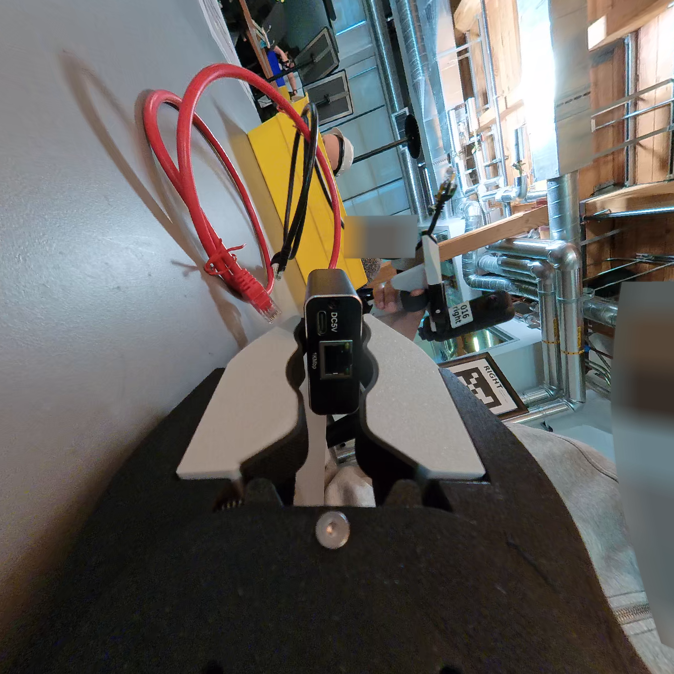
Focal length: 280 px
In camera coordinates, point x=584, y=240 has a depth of 280.5 centimetres.
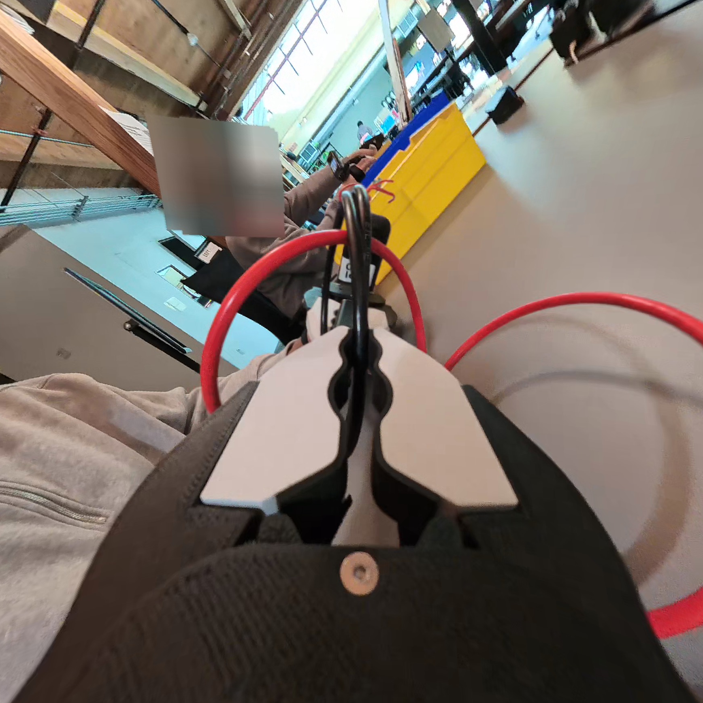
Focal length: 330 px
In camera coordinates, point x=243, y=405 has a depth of 8.8 centimetres.
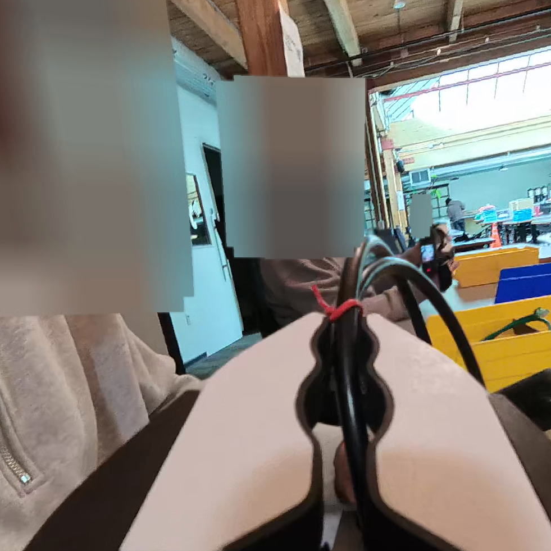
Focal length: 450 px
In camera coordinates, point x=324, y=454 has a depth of 46.4 centimetres.
